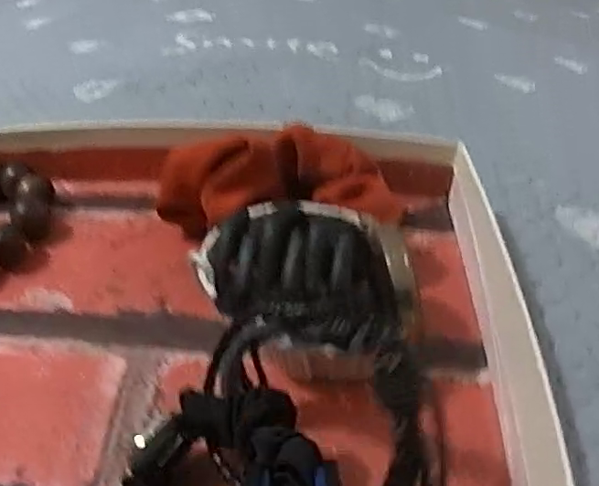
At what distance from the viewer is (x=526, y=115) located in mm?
385

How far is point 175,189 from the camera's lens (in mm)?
216

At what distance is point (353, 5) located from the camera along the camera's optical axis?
0.618 metres

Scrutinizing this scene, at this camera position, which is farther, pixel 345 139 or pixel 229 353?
pixel 345 139

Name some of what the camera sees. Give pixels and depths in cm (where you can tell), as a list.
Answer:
- rust-red scrunchie (278, 180): 20.8 cm
- black scrunchie (187, 463)

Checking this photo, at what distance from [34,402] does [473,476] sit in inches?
5.64

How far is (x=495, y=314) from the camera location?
0.188m

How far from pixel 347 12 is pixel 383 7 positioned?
63 mm

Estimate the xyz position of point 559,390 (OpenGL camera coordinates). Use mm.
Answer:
(95, -51, -186)

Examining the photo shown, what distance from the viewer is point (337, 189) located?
21.5 cm

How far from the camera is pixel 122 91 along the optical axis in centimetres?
38.1

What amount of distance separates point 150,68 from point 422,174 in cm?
25.8

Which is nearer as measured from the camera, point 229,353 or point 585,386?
point 229,353

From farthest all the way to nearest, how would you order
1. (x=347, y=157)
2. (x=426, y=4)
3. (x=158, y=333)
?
1. (x=426, y=4)
2. (x=347, y=157)
3. (x=158, y=333)

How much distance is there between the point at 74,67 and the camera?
434 mm

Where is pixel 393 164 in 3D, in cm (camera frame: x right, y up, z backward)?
(4.3, 3.7, -25.9)

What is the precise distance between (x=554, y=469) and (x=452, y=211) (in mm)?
151

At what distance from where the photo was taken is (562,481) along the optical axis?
4.69 inches
